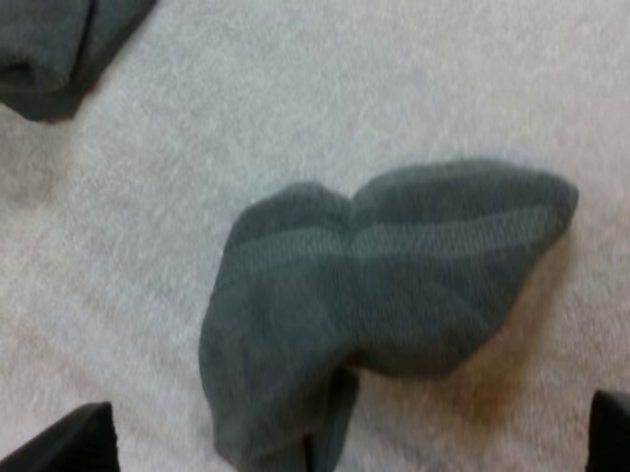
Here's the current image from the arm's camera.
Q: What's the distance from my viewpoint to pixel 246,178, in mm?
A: Approx. 409 mm.
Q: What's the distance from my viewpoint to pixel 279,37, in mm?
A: Approx. 427 mm.
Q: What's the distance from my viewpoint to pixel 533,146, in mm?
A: Approx. 395 mm.
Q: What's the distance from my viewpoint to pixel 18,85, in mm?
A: Approx. 403 mm.
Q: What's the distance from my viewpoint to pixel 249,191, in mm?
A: Approx. 407 mm.
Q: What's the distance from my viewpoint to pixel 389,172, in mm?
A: Approx. 396 mm.
